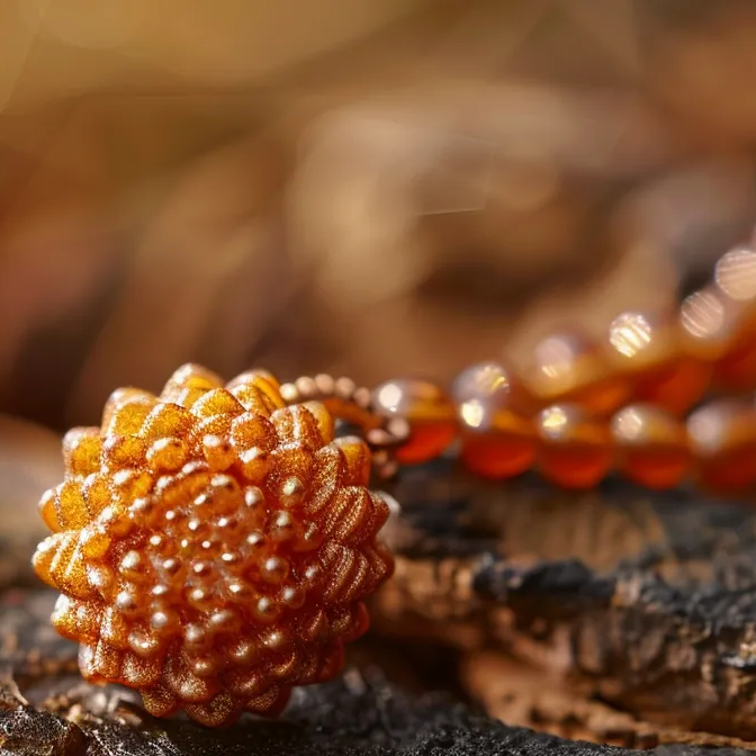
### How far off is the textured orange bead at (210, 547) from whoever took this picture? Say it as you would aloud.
four inches

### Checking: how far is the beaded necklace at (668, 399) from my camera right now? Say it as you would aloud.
five inches

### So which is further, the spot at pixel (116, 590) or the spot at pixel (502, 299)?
the spot at pixel (502, 299)

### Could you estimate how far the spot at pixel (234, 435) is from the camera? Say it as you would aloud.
four inches

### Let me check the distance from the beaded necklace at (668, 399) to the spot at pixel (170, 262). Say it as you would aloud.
two inches

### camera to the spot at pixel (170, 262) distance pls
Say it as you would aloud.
six inches

